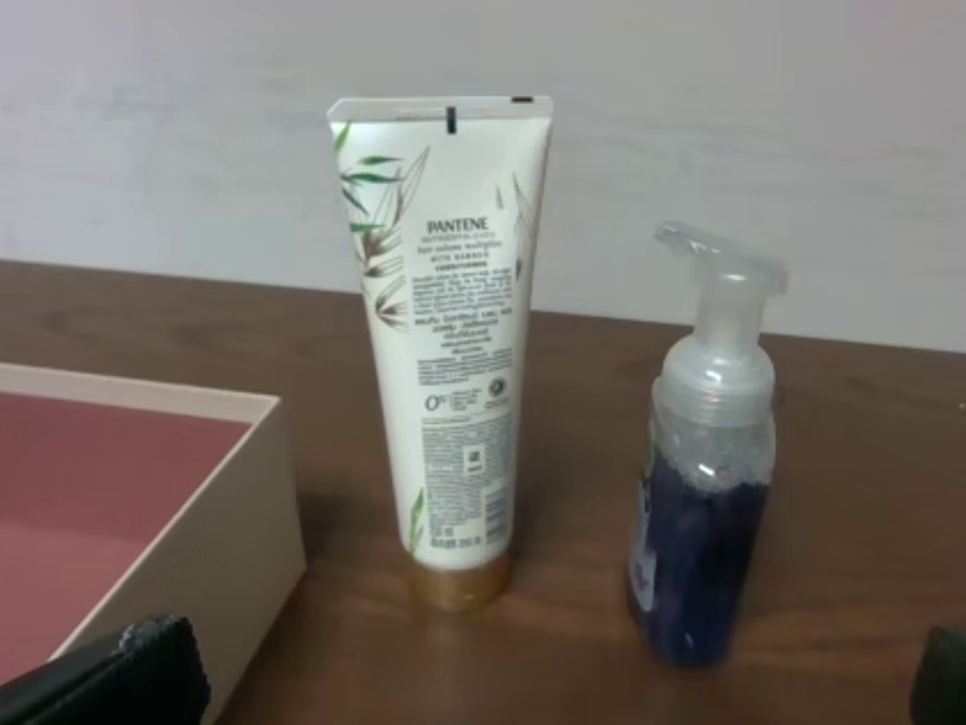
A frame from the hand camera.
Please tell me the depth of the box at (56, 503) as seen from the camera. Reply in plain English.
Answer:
Depth: 34.9 centimeters.
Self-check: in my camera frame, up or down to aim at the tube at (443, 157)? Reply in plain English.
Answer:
That's a move up.
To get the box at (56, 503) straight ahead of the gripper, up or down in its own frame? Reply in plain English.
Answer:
Move the gripper down.
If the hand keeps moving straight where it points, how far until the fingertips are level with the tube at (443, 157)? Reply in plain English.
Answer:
Around 17.8 centimeters to go.
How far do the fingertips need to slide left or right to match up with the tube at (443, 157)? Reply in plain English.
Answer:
Probably 3.4 centimeters left.
